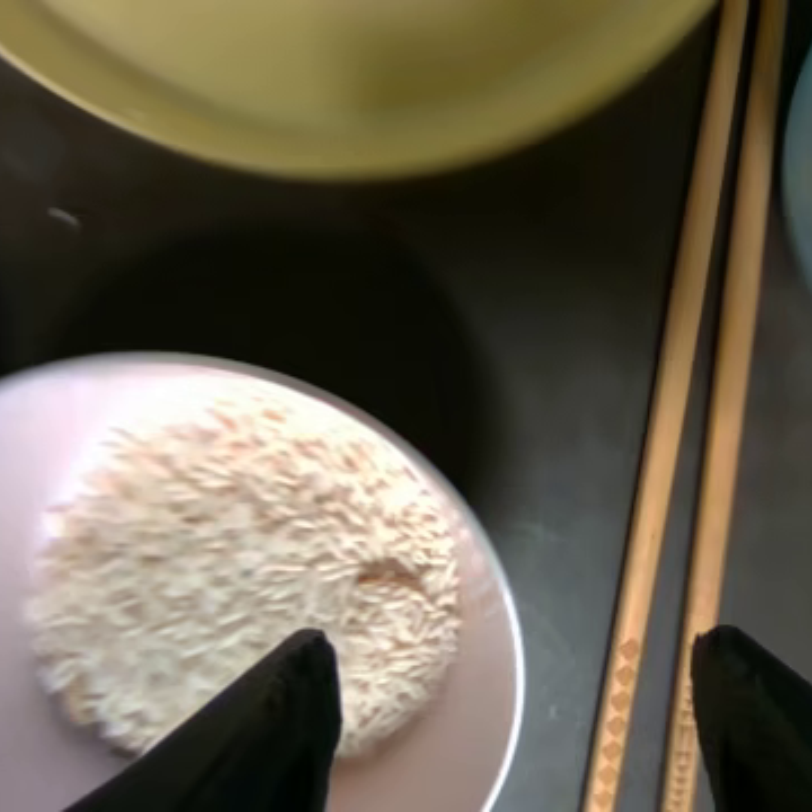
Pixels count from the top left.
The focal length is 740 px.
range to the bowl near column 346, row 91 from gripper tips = 0.12 metres
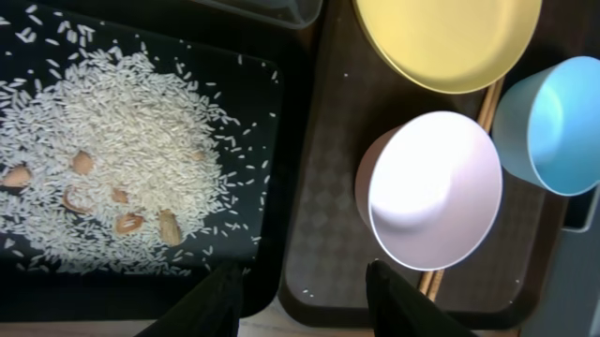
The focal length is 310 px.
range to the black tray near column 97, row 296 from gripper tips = 0.17 metres
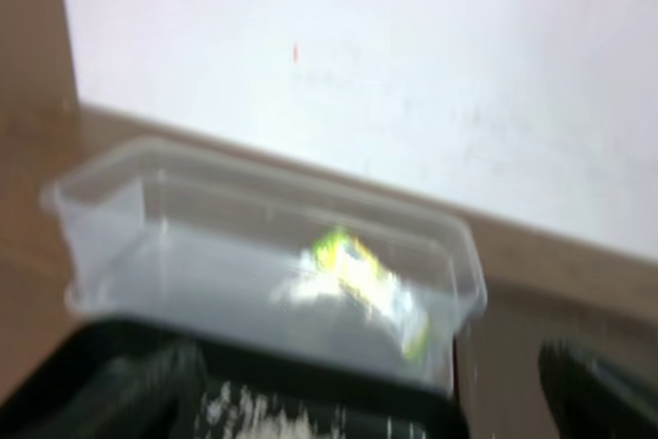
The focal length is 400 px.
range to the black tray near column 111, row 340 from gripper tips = 0.26 metres
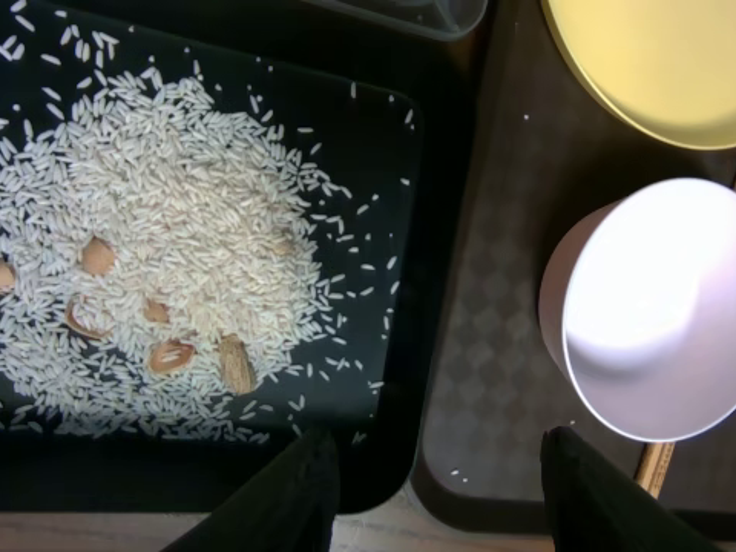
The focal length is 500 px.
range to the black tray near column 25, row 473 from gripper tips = 0.18 metres
